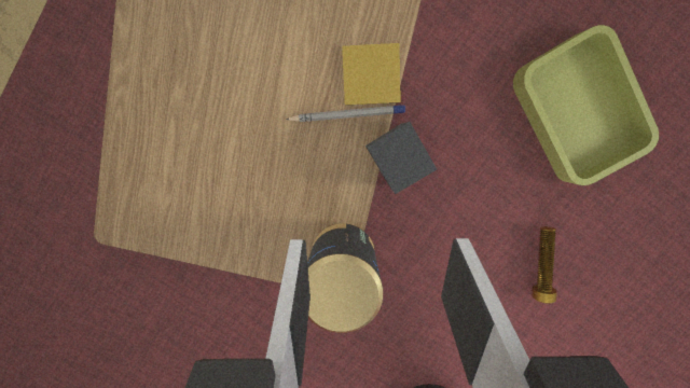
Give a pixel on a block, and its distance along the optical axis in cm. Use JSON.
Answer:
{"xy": [401, 156], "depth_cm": 32.2}

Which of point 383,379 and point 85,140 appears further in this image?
point 383,379

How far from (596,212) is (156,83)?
0.517m

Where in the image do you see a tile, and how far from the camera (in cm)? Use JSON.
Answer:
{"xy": [371, 73], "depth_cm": 35.5}

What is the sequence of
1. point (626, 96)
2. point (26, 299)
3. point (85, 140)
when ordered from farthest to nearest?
point (26, 299), point (85, 140), point (626, 96)

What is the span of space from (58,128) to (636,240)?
0.677 metres

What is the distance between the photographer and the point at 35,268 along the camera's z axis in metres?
0.406

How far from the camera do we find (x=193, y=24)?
0.354m

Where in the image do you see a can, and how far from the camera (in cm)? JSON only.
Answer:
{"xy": [343, 279], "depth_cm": 28.4}

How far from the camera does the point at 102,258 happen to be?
1.318ft

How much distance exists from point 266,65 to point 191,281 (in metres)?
0.271

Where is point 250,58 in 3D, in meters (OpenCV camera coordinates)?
(-0.102, -0.146, 0.359)

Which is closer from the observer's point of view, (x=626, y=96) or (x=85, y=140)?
(x=626, y=96)

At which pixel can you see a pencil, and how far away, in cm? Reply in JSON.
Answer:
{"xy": [348, 113], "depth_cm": 36.0}

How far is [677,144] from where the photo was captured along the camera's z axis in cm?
36.8

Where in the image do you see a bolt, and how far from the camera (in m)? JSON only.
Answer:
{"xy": [546, 267], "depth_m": 0.376}

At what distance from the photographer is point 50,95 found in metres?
0.370

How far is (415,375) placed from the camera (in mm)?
422

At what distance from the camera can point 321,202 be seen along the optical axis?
1.263 feet

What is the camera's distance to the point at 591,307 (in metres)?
0.403

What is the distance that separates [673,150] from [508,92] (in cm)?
19.7

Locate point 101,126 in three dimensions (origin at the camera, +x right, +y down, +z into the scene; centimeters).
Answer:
(-27.4, -7.6, 37.5)

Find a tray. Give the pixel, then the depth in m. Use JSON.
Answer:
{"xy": [587, 107], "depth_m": 0.359}
